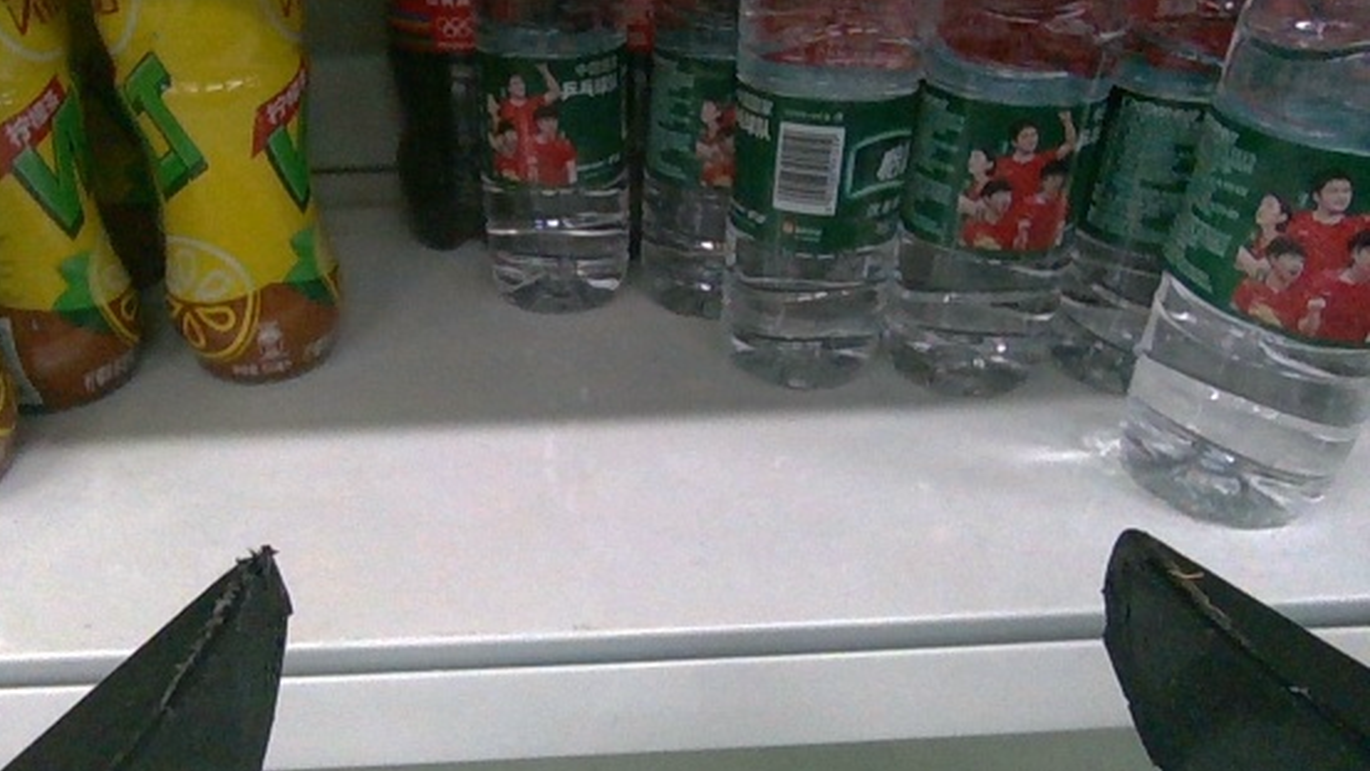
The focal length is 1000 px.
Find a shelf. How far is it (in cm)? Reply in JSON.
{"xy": [531, 502], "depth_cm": 33.6}
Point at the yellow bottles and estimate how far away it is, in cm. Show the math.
Pixel: (209, 127)
Endpoints: (120, 99), (309, 73)
Size in the image = √((309 − 120)² + (99 − 73)²) = 191 px
Physical size ≈ 6.3 cm
Depth = focal length × physical size / size in the image = 1000 × 6.3 / 191 = 33.0 cm
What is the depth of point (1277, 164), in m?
0.266
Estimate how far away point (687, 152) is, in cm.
40.8
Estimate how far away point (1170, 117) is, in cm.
33.2
